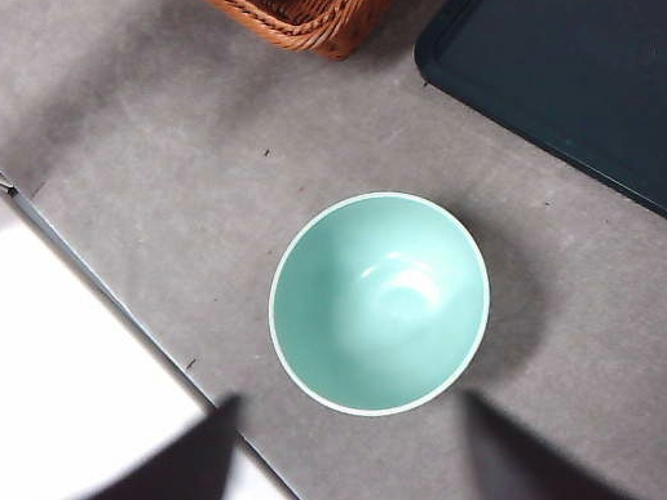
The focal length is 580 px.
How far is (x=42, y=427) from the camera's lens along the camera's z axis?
415 mm

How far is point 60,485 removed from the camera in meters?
0.394

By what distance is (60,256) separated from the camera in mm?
462

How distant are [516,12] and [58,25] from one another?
1.348 feet

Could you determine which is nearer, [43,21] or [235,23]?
[235,23]

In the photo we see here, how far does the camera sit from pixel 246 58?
0.459 meters

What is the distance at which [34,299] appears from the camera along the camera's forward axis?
45.6 centimetres

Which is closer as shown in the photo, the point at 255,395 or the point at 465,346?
the point at 465,346

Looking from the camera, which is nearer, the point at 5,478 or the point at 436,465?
the point at 436,465

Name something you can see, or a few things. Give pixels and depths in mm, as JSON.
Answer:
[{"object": "teal bowl", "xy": [378, 302], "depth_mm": 355}]

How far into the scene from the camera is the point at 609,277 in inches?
12.43

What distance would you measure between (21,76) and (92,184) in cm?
15.9

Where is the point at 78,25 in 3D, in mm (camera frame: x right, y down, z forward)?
(-230, -203, 543)

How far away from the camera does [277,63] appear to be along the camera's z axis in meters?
0.447

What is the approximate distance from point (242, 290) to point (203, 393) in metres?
0.072

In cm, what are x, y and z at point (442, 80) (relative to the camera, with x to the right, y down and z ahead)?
(7.2, -11.2, 38.7)

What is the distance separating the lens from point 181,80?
47.6cm

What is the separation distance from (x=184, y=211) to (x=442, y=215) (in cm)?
21.2
